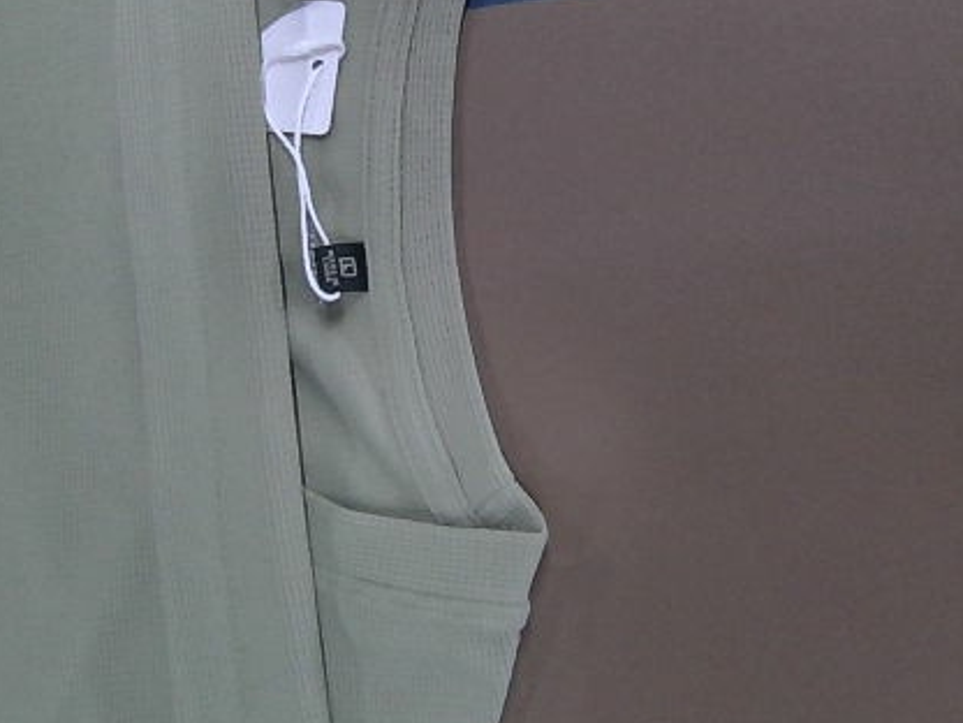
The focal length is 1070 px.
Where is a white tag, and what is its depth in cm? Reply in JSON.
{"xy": [306, 38], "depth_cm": 31.1}
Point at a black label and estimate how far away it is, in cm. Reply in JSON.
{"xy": [336, 260], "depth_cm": 30.3}
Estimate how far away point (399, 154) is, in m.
0.30
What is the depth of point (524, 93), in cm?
29.6
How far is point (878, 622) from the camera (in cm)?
26.7
